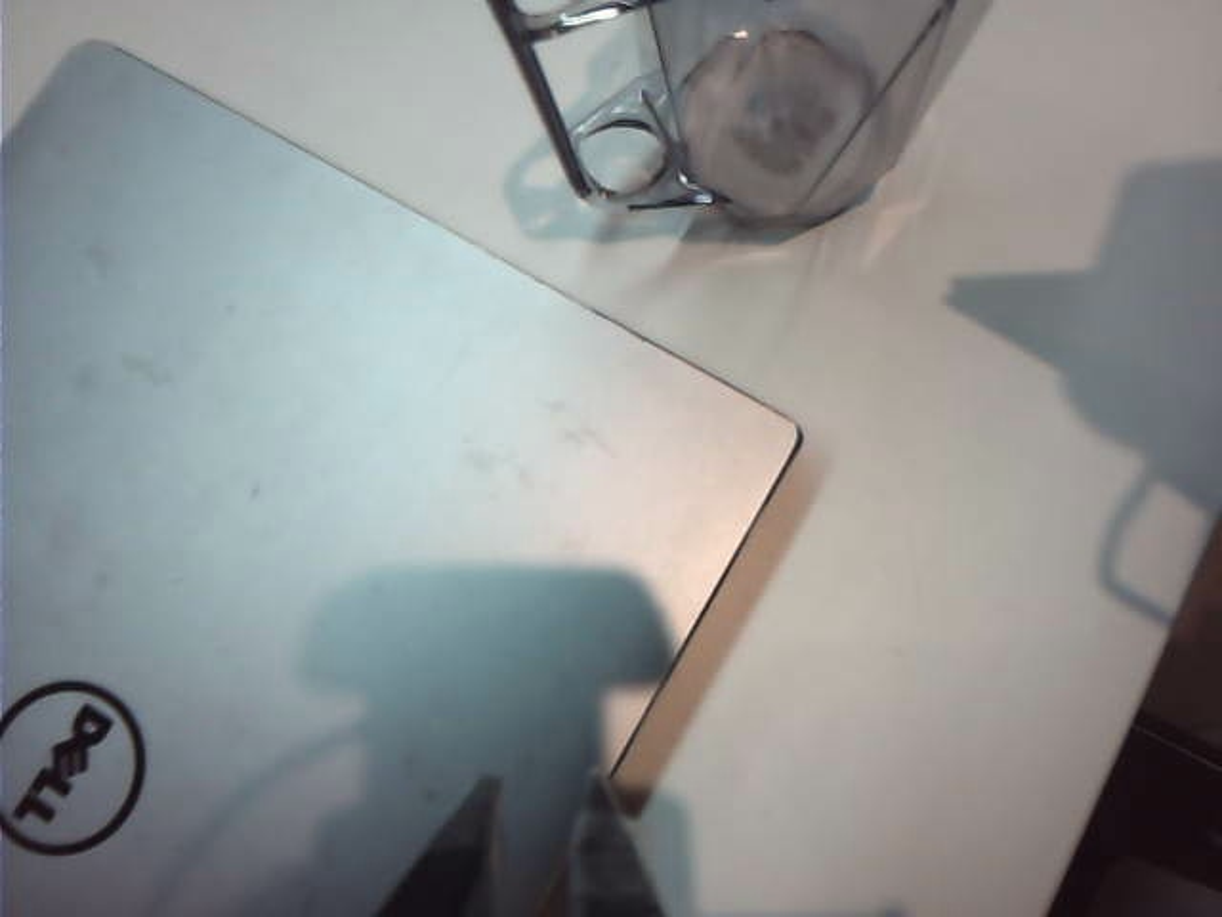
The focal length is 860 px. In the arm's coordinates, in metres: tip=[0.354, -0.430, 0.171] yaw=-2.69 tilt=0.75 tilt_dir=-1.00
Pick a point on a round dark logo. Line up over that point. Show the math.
Round dark logo: pixel (69, 736)
Where the gripper would land: (636, 735)
Error right in the picture ≈ -0.135 m
Error up in the picture ≈ -0.003 m
Picture right, in the arm's axes = (cos(yaw), sin(yaw)) = (cos(-2.69), sin(-2.69)) = (-0.900, -0.436)
Picture up, in the arm's axes = (-sin(yaw), cos(yaw)) = (0.436, -0.900)
Move = error right × picture right + error up × picture up = -0.135 × (-0.900, -0.436) + (-0.003) × (0.436, -0.900) = (0.120, 0.062) m
Goal = tip + move = (0.354, -0.430) + (0.120, 0.062) = (0.474, -0.368) m
Length of the move = √(0.120² + 0.062²) = 0.135 m
Lined up before moving (within 0.02 m)? 0.135 ≥ 0.02, so no
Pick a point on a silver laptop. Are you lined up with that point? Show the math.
Silver laptop: pixel (375, 530)
Where the gripper would land: (636, 735)
Error right in the picture ≈ -0.064 m
Error up in the picture ≈ 0.047 m
Picture right, in the arm's axes = (cos(yaw), sin(yaw)) = (cos(-2.69), sin(-2.69)) = (-0.900, -0.436)
Picture up, in the arm's axes = (-sin(yaw), cos(yaw)) = (0.436, -0.900)
Move = error right × picture right + error up × picture up = -0.064 × (-0.900, -0.436) + 0.047 × (0.436, -0.900) = (0.078, -0.014) m
Goal = tip + move = (0.354, -0.430) + (0.078, -0.014) = (0.432, -0.444) m
Length of the move = √(0.078² + (-0.014)²) = 0.079 m
Lined up (within 0.02 m)? 0.079 ≥ 0.02, so no
